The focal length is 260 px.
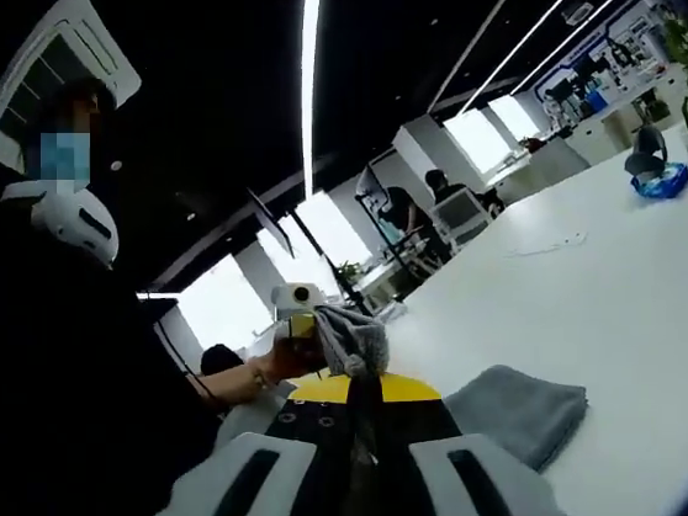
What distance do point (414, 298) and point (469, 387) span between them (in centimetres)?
67.5

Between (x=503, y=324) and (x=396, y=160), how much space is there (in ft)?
18.158

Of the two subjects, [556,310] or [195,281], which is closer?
[556,310]

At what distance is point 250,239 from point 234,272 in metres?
0.751

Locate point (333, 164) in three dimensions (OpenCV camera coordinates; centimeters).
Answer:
(-21.5, -183.3, 487.3)

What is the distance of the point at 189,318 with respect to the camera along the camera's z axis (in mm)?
4640

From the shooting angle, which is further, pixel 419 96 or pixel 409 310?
pixel 419 96

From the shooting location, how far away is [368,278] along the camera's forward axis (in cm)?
305.3

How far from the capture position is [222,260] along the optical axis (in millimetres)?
4956

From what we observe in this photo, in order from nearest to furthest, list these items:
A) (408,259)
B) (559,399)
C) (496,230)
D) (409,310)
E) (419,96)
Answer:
(559,399) → (409,310) → (496,230) → (408,259) → (419,96)

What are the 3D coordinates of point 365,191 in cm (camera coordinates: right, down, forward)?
(20.0, -62.6, 238.9)

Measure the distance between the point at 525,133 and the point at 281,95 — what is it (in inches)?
224.84

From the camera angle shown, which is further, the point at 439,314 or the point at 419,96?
the point at 419,96

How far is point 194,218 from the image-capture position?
12.188 feet

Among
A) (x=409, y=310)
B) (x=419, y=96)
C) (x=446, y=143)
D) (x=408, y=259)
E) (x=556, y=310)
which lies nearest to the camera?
(x=556, y=310)

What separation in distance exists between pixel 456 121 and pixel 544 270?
586.0cm

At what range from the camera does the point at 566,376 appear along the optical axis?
0.627 feet

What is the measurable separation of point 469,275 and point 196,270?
17.238 ft

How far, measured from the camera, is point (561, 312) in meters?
0.291

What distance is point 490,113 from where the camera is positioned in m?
4.892

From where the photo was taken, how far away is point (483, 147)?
477.2 centimetres

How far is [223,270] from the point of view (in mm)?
4923

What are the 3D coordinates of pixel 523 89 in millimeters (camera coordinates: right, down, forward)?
(4813, -4640, 4693)
